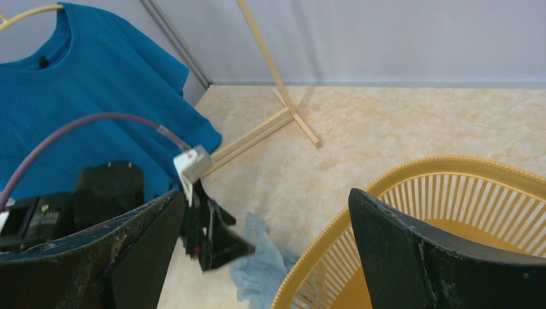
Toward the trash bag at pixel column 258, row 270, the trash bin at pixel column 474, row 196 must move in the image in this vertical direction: down.
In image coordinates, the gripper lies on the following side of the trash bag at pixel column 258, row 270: right.
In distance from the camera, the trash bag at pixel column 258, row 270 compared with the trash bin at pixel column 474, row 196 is farther.
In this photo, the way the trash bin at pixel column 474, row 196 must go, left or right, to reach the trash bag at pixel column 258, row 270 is left.
